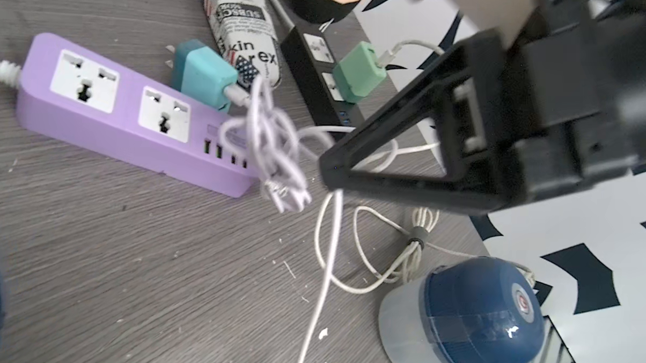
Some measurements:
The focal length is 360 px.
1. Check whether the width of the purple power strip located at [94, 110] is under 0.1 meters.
yes
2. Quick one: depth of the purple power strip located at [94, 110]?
0.217 meters
